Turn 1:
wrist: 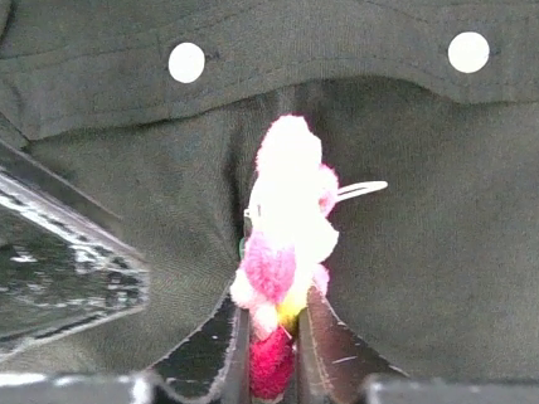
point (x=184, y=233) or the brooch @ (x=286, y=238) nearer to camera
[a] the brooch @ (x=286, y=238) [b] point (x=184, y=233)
[a] the brooch @ (x=286, y=238)

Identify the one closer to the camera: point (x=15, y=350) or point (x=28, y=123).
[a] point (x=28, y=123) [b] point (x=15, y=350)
[b] point (x=15, y=350)

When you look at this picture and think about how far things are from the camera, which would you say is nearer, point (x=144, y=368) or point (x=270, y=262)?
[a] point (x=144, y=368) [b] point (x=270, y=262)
[b] point (x=270, y=262)

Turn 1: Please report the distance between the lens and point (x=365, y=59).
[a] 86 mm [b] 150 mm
[b] 150 mm

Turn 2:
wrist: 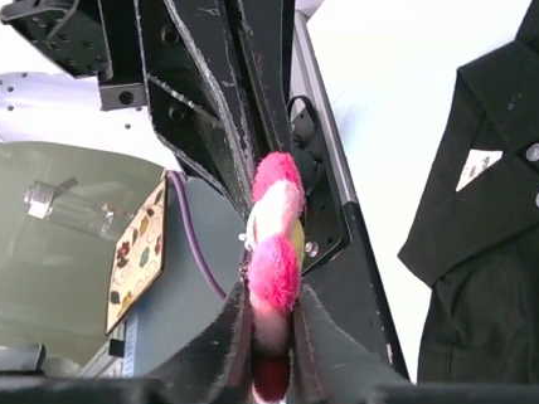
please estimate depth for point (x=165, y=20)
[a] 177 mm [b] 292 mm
[a] 177 mm

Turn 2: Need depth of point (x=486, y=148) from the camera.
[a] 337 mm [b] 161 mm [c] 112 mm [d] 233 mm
[a] 337 mm

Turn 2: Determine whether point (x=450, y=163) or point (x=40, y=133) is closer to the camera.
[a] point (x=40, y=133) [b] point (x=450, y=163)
[b] point (x=450, y=163)

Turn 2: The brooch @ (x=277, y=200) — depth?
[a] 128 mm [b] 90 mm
[a] 128 mm

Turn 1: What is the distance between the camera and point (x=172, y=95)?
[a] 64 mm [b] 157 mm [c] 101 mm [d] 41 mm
[b] 157 mm

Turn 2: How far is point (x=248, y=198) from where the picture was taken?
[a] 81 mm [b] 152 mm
[b] 152 mm

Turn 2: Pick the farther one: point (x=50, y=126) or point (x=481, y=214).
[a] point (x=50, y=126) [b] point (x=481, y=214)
[a] point (x=50, y=126)

